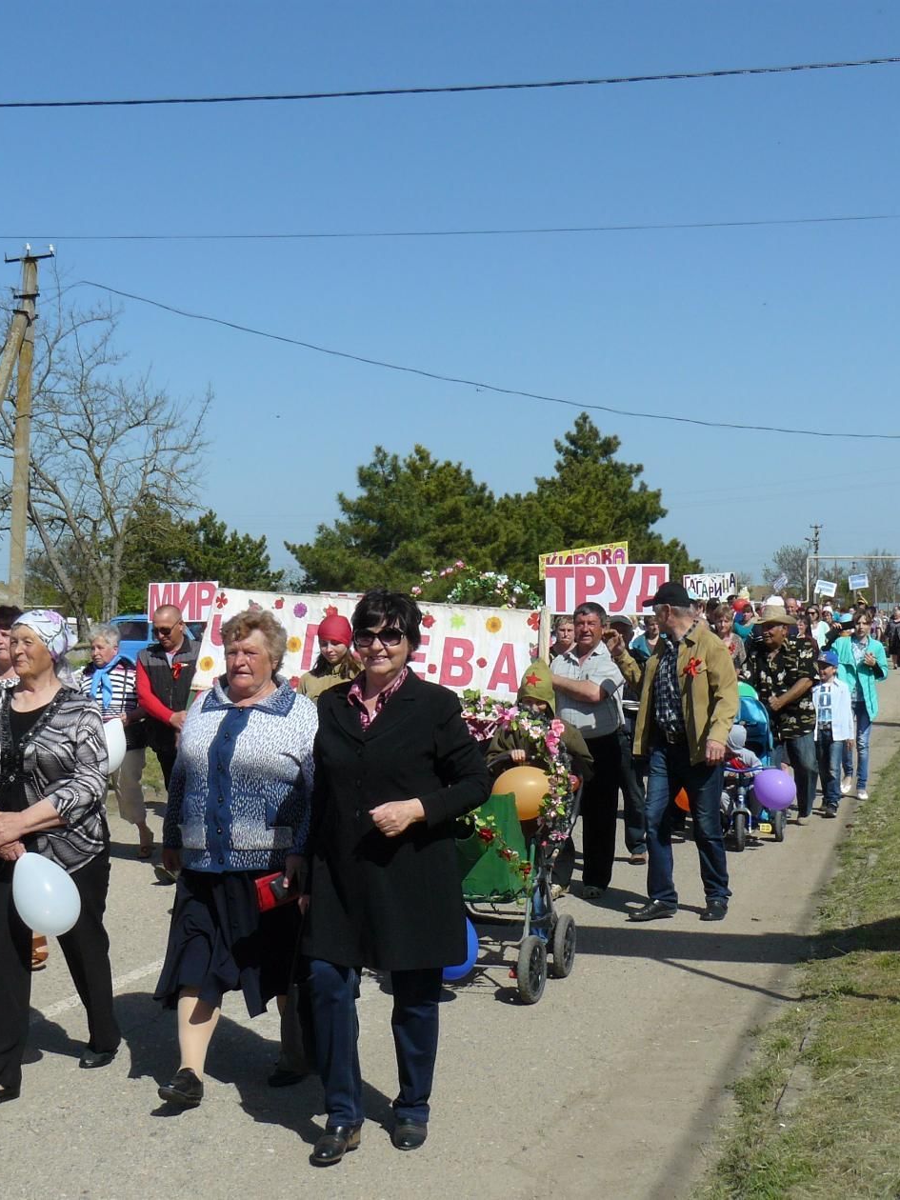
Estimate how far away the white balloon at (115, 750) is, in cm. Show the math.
Edge pixels: (110, 718), (114, 774)
True span: about 33.1 cm
Span in the image = sqrt((114 - 110)^2 + (774 - 718)^2) = 56 px
Focal length: about 1470 px
Distance = focal length * true span / span in the image = 1470 * 33.1 / 56 = 868.9 cm
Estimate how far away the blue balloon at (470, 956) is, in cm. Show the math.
Edge pixels: (473, 922), (444, 984)
True span: about 32.7 cm
Span in the image = sqrt((473 - 444)^2 + (984 - 922)^2) = 68 px
Distance = focal length * true span / span in the image = 1470 * 32.7 / 68 = 706.9 cm
